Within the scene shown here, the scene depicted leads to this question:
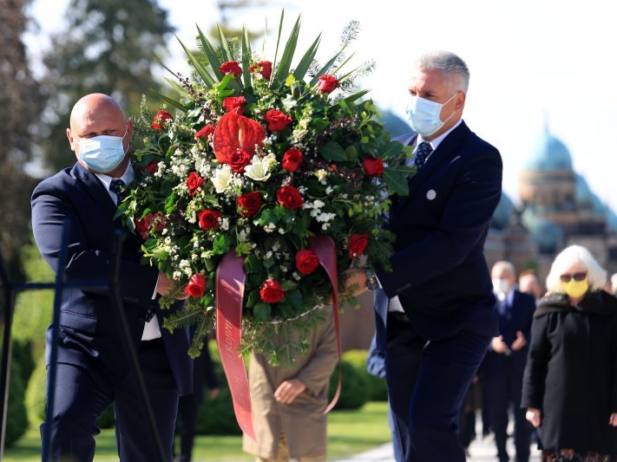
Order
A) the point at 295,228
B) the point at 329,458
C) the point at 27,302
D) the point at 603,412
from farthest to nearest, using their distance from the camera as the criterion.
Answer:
the point at 27,302, the point at 329,458, the point at 603,412, the point at 295,228

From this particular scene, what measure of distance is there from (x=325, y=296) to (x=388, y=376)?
830 millimetres

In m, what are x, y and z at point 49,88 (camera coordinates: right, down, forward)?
(-8.50, -4.68, 37.16)

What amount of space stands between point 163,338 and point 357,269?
3.51 ft

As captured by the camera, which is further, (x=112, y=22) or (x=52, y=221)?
(x=112, y=22)

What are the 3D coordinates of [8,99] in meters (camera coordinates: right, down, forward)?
(-8.37, -3.68, 31.55)

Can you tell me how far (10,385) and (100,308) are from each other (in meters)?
11.4

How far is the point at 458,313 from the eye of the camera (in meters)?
5.60

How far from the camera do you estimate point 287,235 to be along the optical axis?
511 centimetres

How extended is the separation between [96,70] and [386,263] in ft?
117

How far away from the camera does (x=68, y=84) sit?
3919 centimetres

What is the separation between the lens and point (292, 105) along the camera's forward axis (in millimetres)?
5212

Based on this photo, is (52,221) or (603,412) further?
(603,412)

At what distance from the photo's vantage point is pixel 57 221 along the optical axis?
5.49 meters

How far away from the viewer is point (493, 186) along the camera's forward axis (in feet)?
18.5

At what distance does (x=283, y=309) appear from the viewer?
16.6 feet

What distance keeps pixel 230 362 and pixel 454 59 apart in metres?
1.96

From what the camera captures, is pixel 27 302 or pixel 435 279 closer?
pixel 435 279

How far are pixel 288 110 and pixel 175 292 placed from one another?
101cm

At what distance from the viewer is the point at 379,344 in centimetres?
592

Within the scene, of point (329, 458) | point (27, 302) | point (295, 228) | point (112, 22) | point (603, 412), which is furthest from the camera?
point (112, 22)

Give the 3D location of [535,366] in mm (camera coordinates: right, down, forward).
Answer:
(1767, 1052, 8759)

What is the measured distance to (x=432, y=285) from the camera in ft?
18.4
